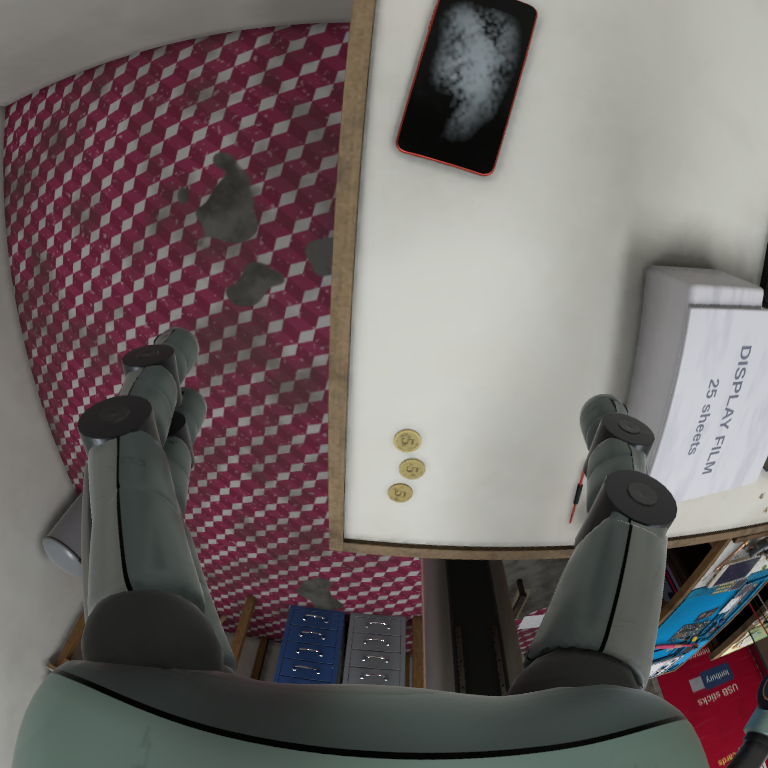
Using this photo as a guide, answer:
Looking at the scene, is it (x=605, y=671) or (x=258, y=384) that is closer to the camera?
(x=605, y=671)

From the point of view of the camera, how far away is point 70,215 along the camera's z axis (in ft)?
3.091

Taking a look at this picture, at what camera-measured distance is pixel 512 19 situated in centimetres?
18.5

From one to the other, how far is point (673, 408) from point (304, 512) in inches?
54.54

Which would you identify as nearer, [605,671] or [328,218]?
[605,671]

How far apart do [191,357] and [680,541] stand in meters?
0.604

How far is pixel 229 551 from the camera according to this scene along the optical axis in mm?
1595

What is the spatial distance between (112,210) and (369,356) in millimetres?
1161

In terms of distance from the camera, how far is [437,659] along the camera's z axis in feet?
2.153

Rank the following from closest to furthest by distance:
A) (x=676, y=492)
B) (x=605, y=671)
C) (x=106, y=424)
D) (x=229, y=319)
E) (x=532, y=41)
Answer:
1. (x=605, y=671)
2. (x=106, y=424)
3. (x=532, y=41)
4. (x=676, y=492)
5. (x=229, y=319)

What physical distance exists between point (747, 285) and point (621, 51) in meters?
0.207

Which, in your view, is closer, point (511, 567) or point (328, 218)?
point (328, 218)

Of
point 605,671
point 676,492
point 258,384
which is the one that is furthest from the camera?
point 258,384

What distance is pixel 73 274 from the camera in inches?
40.79

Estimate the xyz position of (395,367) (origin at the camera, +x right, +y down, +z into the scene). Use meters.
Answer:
(0.009, -0.013, 0.322)

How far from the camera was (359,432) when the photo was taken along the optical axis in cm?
35.2

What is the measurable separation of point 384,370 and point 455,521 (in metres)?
0.190

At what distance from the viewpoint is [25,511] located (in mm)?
1158

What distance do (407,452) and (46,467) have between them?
6.130 ft

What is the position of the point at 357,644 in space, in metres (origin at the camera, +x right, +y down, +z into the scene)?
(-0.126, 1.241, 1.602)

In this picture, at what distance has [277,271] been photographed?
103.3 centimetres

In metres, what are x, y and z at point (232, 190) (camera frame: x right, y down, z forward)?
(-0.410, -0.524, 0.931)

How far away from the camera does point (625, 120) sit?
217mm
